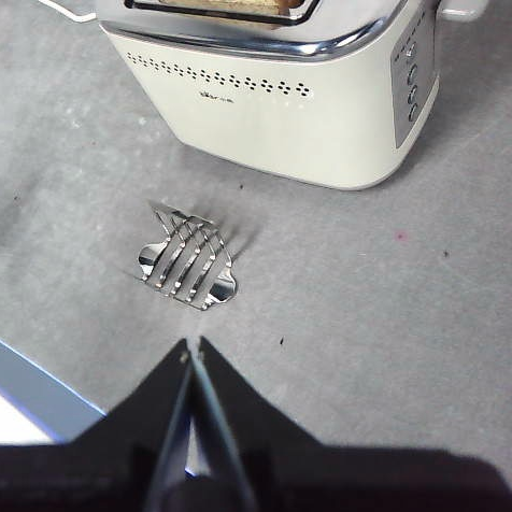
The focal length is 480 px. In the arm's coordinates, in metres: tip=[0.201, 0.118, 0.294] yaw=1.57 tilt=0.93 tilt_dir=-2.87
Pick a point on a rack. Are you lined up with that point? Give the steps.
Rack: pixel (187, 262)
Spot straight below the gripper: (321, 477)
Gap right in the picture ≈ -0.105 m
Gap up in the picture ≈ 0.194 m
Picture right, in the arm's axes = (cos(yaw), sin(yaw)) = (cos(1.57), sin(1.57)) = (0.001, 1.000)
Picture up, in the arm's axes = (-sin(yaw), cos(yaw)) = (-1.000, 0.001)
Move = gap right × picture right + gap up × picture up = -0.105 × (0.001, 1.000) + 0.194 × (-1.000, 0.001) = (-0.194, -0.105) m
Target = tip + move = (0.201, 0.118) + (-0.194, -0.105) = (0.007, 0.013) m
Distance to move = √((-0.194)² + (-0.105)²) = 0.221 m
Lined up (within 0.02 m)? 0.221 ≥ 0.02, so no
